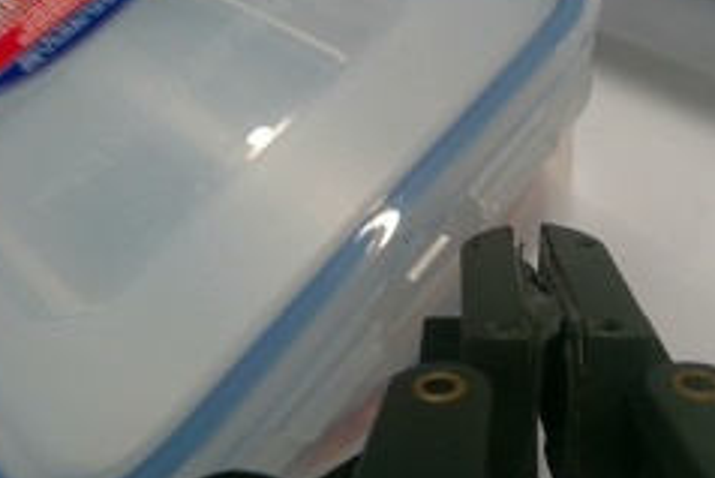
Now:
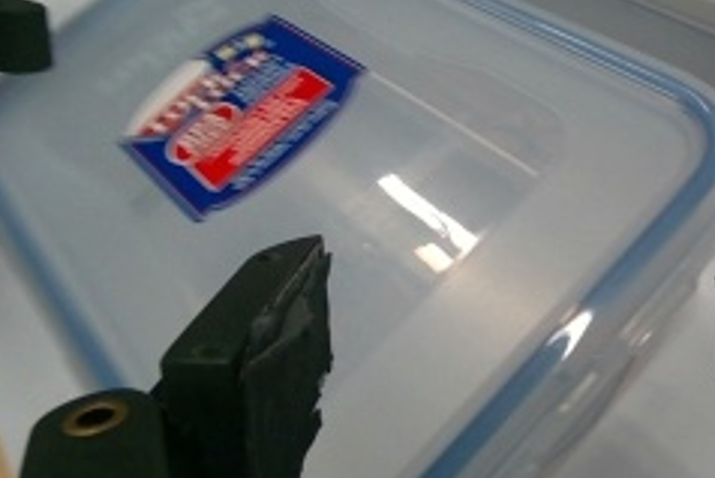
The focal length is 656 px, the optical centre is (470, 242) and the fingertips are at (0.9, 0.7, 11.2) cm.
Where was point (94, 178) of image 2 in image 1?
out of view
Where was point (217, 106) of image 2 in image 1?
out of view
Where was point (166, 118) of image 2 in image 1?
out of view
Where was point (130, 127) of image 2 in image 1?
out of view
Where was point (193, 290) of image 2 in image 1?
out of view
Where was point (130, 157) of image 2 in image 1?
out of view
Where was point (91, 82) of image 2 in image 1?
out of view
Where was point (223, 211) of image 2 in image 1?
[2, 96]
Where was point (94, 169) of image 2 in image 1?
out of view
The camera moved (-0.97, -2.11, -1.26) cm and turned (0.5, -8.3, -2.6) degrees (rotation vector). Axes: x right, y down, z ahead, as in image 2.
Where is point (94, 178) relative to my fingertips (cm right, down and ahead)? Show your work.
In image 1: out of view, so can't triangulate
Depth by eye ≈ 15.6 cm
Right of the camera = (x - centre x) * depth / focal length = (94 - 470) * 15.6 / 656 = -8.9 cm
Down from the camera = (y - centre y) * depth / focal length = (178 - 242) * 15.6 / 656 = -1.5 cm
From the fingertips = (right, down, depth) - fingertips = (-8.9, -1.5, 15.6) - (0.9, 0.7, 11.2) = (-9.8, -2.2, 4.4) cm
Between the fingers? no
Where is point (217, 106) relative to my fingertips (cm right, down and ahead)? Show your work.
In image 1: out of view, so can't triangulate
Depth by eye ≈ 15.6 cm
Right of the camera = (x - centre x) * depth / focal length = (217 - 470) * 15.6 / 656 = -6.0 cm
Down from the camera = (y - centre y) * depth / focal length = (106 - 242) * 15.6 / 656 = -3.2 cm
From the fingertips = (right, down, depth) - fingertips = (-6.0, -3.2, 15.6) - (0.9, 0.7, 11.2) = (-6.9, -3.9, 4.4) cm
Between the fingers? no
